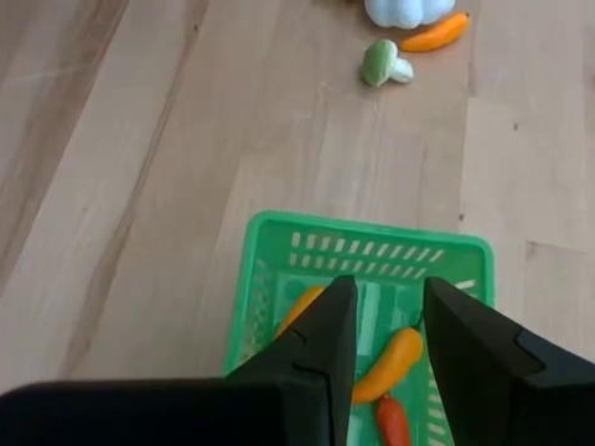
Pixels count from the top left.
Query: Horizontal alignment with the green basket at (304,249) requires moving which way, left or right?
Result: left
Query: How much more forward travel do the fingers need to be level with the green basket?
Result: 8.7 cm
